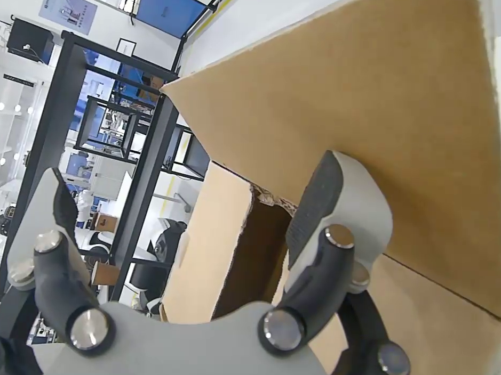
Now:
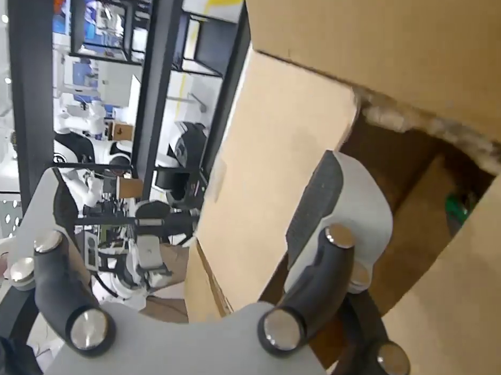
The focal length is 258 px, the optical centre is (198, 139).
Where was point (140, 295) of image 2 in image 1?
out of view
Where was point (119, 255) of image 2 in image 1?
hidden
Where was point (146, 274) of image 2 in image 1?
hidden
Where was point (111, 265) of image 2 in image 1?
hidden
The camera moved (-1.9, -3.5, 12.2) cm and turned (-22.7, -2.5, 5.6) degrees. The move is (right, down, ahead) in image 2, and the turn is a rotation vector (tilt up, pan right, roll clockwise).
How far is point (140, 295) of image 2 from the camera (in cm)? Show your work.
Same point in image 1: out of view, so can't triangulate
Estimated depth ≈ 46.5 cm
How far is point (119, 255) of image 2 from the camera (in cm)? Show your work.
Same point in image 1: hidden, so can't triangulate
Estimated depth ≈ 44.5 cm
